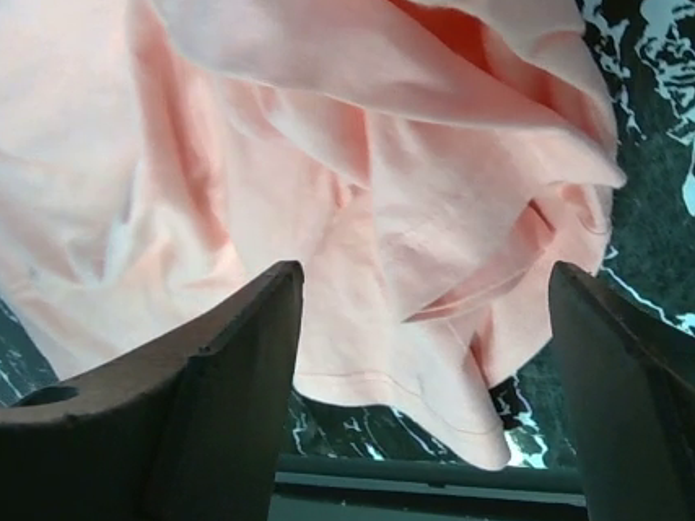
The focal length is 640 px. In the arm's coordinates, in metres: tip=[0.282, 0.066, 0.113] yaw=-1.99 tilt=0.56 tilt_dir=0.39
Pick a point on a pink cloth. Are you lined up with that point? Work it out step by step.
Pink cloth: at (324, 65)
Where the gripper would land: (517, 157)
Error right in the image ≈ -0.041 m
Error up in the image ≈ 0.039 m
Image right, in the arm's axes = (cos(yaw), sin(yaw)) = (cos(-1.99), sin(-1.99)) = (-0.407, -0.913)
Image up, in the arm's axes = (-sin(yaw), cos(yaw)) = (0.913, -0.407)
Move = error right × image right + error up × image up = -0.041 × (-0.407, -0.913) + 0.039 × (0.913, -0.407) = (0.052, 0.022) m
Target = tip + move = (0.282, 0.066) + (0.052, 0.022) = (0.334, 0.088) m
Length of the move = √(0.052² + 0.022²) = 0.056 m
Lined up (within 0.02 m)? 0.056 ≥ 0.02, so no
